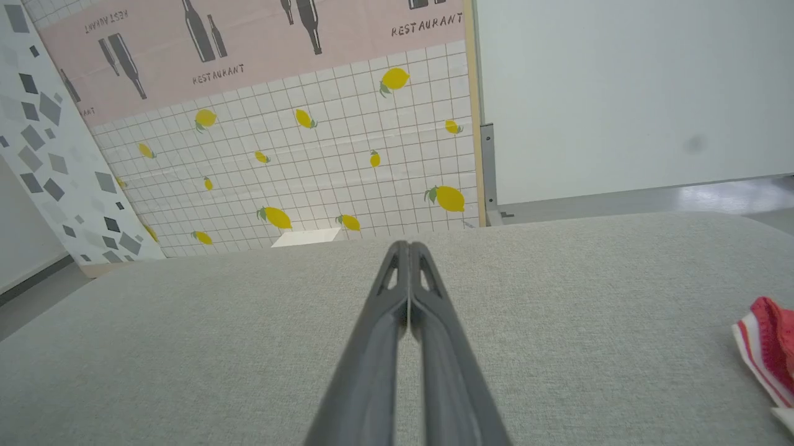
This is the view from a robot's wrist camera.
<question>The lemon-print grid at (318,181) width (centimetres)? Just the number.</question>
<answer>47.1</answer>
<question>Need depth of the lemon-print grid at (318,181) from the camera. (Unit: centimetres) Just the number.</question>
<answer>97.9</answer>
